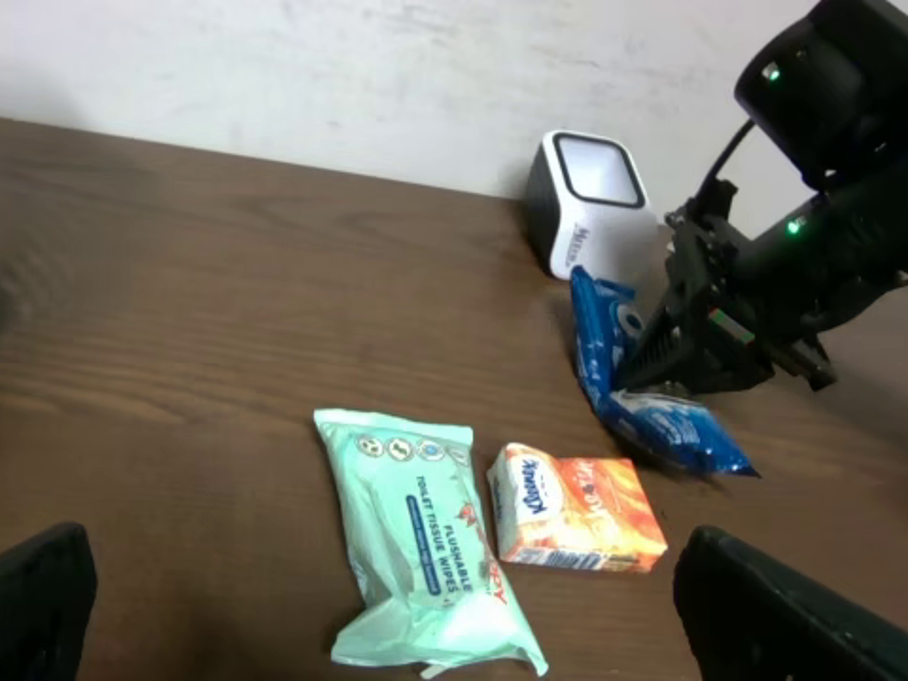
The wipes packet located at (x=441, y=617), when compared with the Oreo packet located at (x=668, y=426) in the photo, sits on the left.
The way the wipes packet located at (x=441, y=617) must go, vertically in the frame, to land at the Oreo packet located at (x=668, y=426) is up.
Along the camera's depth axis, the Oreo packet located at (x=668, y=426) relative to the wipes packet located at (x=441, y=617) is farther.
